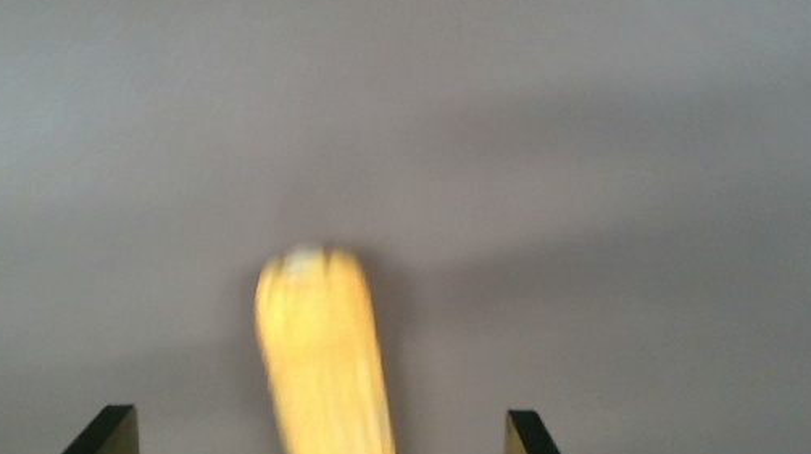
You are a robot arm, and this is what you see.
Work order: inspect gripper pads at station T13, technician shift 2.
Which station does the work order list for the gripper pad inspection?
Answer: Station T13
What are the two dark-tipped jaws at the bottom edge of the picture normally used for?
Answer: They are used to grasp and pick up objects.
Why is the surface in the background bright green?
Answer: It isn't green; it's grey.
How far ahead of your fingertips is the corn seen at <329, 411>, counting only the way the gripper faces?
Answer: Projected onto the approach axis, the distance from the fingertips to the corn seen at <329, 411> comes to 0.101 m.
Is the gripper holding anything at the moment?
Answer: No, its jaws are open and empty.
